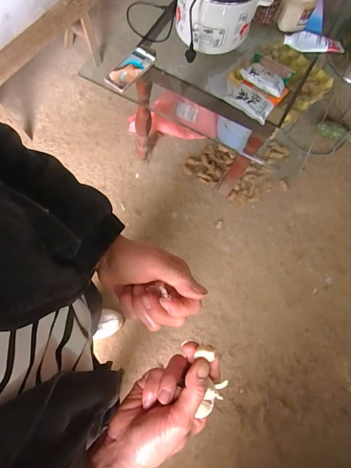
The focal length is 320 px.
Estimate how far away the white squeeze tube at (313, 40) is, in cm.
105.7
